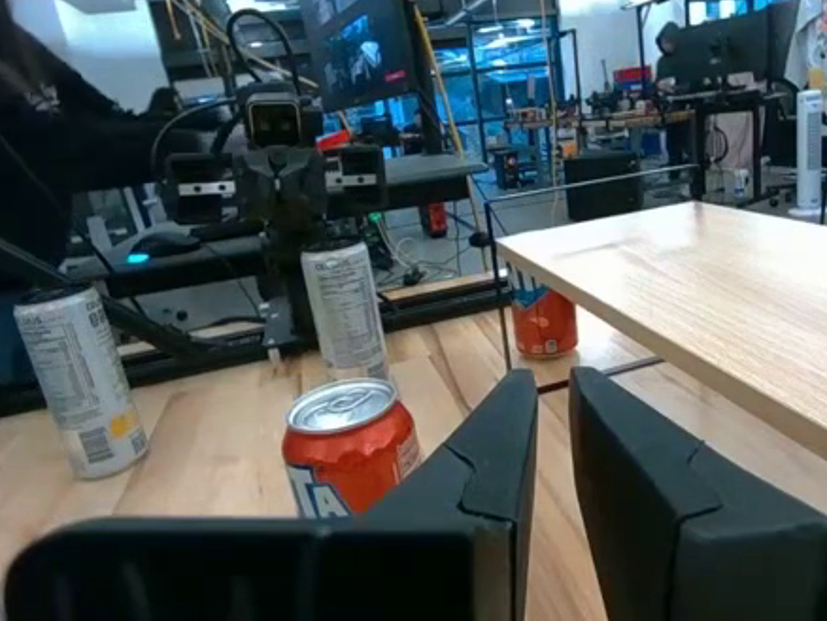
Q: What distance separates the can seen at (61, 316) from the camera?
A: ~0.464 meters
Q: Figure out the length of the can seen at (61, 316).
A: ~0.156 meters
